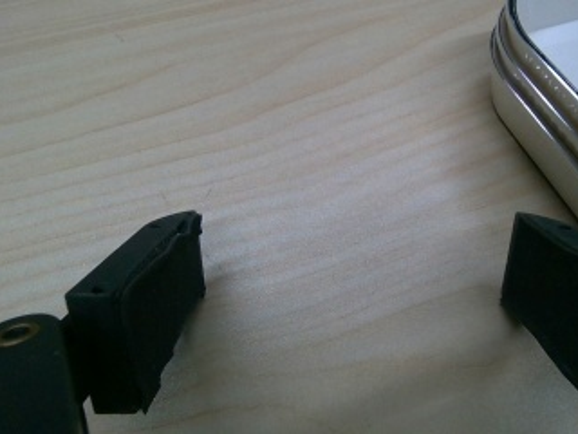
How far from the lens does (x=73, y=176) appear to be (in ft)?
0.413

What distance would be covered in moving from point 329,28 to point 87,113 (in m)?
0.093

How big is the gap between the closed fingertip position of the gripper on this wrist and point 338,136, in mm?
36

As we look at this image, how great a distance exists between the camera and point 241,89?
0.139 meters

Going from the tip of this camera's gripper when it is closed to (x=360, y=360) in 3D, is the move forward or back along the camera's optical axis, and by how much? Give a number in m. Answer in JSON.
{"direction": "back", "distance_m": 0.019}

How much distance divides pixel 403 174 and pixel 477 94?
0.145 ft

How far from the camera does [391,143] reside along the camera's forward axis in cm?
12.3

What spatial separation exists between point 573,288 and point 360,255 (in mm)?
51

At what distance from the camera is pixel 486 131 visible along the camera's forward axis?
123 mm

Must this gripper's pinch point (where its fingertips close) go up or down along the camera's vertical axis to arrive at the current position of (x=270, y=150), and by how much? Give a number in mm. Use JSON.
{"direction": "up", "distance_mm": 28}

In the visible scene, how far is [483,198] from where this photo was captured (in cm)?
11.2

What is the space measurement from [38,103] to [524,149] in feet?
0.534

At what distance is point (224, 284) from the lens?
10.6 centimetres

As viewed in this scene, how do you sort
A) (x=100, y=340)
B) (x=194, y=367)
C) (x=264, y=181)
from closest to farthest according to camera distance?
(x=100, y=340), (x=194, y=367), (x=264, y=181)

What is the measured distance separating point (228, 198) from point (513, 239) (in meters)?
0.077

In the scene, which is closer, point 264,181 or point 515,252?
point 515,252

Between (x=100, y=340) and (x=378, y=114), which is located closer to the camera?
(x=100, y=340)

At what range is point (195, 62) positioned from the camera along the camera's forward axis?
0.482 feet

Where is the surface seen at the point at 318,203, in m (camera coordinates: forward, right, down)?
(0.115, 0.009, -0.004)

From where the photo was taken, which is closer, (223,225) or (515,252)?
(515,252)

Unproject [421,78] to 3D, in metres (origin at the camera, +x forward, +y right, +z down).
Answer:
(0.136, 0.047, -0.049)

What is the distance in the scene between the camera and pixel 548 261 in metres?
0.073

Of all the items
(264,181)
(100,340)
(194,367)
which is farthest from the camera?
(264,181)

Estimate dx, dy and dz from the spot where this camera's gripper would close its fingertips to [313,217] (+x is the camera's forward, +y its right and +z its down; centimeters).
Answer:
(0.1, -1.2, -0.7)

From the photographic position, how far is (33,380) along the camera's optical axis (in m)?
0.056

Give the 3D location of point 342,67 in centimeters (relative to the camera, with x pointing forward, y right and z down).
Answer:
(14.1, 1.9, -5.4)
